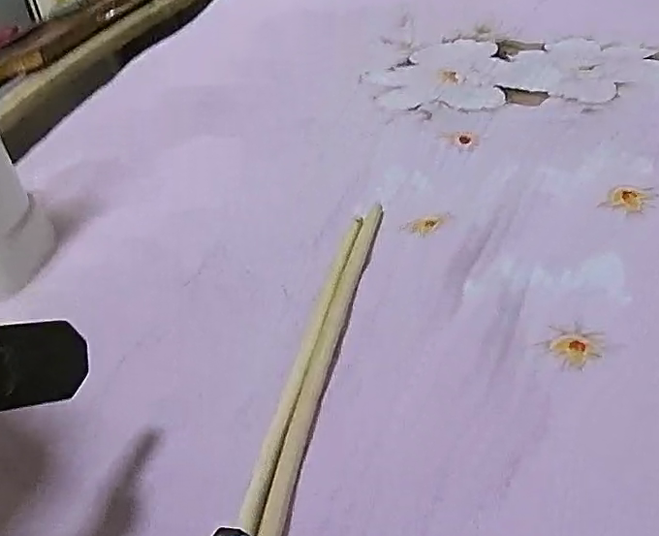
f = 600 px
the pink cloth at x=590, y=489 camera depth = 4.5in.
nearer to lens (the surface at x=641, y=438 / the surface at x=594, y=139) = The surface at x=641, y=438.
the surface at x=252, y=202 distance from lens = 9.5in.
the surface at x=329, y=166 camera distance = 9.7in.
viewer distance to the surface at x=422, y=172 = 8.8in.
range to the surface at x=288, y=433 = 5.9in.
